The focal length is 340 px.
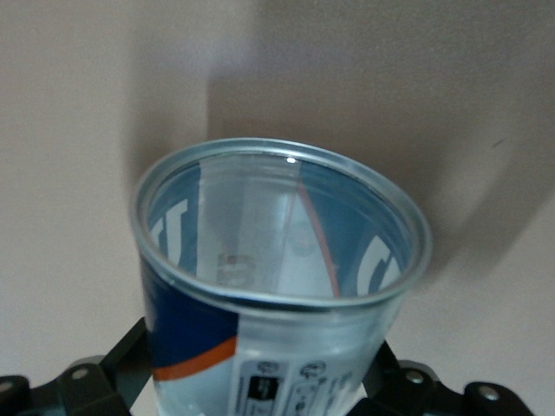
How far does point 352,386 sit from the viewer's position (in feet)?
0.34

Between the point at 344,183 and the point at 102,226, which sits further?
the point at 102,226

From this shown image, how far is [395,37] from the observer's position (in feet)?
0.31

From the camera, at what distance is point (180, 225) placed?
0.12 meters

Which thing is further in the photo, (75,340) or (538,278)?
(75,340)

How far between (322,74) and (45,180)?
0.12 m

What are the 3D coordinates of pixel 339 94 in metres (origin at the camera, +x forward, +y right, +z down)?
(0.106, 0.019, -0.037)

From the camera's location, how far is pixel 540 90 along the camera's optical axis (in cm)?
9.6

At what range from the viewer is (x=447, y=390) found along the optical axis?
0.345 ft

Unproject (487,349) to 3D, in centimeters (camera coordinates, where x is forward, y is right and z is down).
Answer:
(15.5, 9.6, 6.4)

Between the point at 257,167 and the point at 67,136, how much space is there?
3.00 inches

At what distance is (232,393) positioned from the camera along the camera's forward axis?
0.299 ft

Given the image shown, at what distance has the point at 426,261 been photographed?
0.428 ft

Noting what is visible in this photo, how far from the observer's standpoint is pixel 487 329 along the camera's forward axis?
148 mm

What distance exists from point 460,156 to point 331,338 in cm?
7.3

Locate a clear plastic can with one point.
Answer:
(277, 286)

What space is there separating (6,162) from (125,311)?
0.299 ft

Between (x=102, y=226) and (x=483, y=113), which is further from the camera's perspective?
(x=102, y=226)
